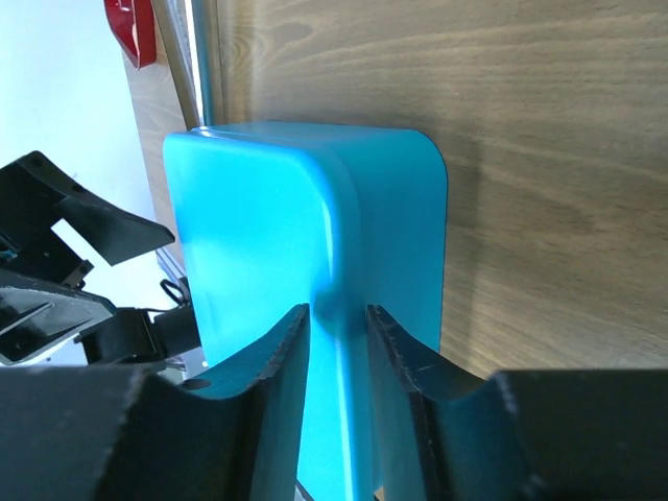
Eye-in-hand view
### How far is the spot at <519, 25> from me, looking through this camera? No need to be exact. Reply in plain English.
The camera sees the spot at <519, 25> at a depth of 5 inches.

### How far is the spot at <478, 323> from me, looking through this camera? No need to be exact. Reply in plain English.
The camera sees the spot at <478, 323> at a depth of 7 inches.

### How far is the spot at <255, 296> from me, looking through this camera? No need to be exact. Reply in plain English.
The camera sees the spot at <255, 296> at a depth of 8 inches.

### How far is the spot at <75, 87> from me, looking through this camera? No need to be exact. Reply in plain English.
The camera sees the spot at <75, 87> at a depth of 25 inches.

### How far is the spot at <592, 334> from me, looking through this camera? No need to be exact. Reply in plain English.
The camera sees the spot at <592, 334> at a depth of 5 inches.

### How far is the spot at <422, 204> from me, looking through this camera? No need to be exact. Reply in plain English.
The camera sees the spot at <422, 204> at a depth of 6 inches.

